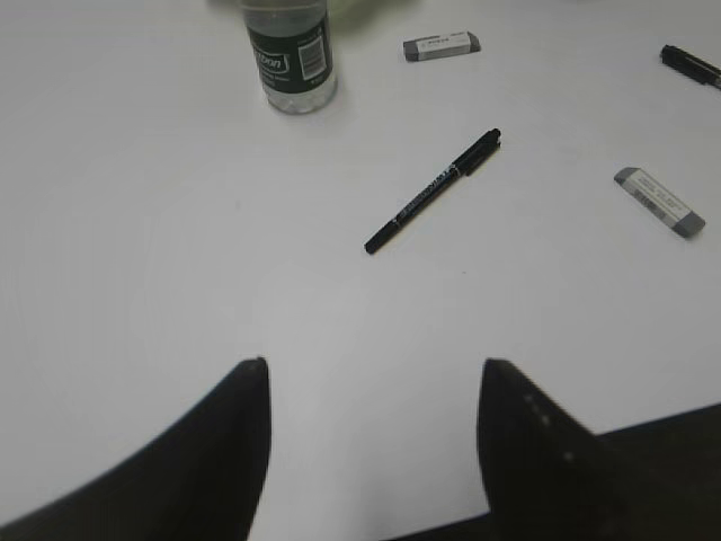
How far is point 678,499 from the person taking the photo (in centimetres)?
7.0

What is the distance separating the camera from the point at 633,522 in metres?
0.06

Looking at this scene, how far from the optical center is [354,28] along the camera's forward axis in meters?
0.48

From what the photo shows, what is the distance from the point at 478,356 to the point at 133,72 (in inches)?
14.16

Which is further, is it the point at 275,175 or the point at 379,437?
the point at 275,175

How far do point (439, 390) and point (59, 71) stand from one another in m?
0.41

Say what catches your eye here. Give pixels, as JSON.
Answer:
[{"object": "water bottle", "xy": [291, 56]}]

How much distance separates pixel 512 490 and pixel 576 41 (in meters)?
0.45

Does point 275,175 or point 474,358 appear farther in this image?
point 275,175

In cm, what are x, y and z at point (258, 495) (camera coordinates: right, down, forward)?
(-2.0, 4.9, 11.2)

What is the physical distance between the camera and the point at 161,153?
425mm

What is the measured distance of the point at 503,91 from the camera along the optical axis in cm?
44.1

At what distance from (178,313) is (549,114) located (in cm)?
30.8

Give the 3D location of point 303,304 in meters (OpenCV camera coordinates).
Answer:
(-0.037, 0.036, 0.361)

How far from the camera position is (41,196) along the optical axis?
0.41 m

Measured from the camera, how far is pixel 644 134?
0.41m

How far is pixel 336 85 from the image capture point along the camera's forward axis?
1.462ft

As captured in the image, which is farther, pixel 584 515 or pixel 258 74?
pixel 258 74
